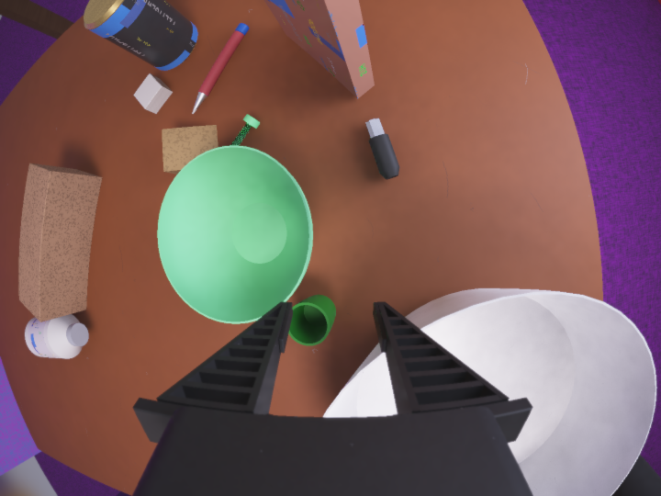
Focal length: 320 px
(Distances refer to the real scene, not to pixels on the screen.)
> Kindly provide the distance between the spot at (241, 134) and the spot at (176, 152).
6.5 cm
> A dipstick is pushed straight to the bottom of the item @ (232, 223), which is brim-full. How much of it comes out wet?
6.1 cm
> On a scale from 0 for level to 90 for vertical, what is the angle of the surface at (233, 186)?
50 degrees
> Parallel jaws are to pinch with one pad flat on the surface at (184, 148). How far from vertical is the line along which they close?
38 degrees
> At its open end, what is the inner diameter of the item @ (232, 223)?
12.7 cm
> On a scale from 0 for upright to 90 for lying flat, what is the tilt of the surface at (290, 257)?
42 degrees
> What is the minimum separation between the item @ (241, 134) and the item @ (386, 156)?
9.5 cm
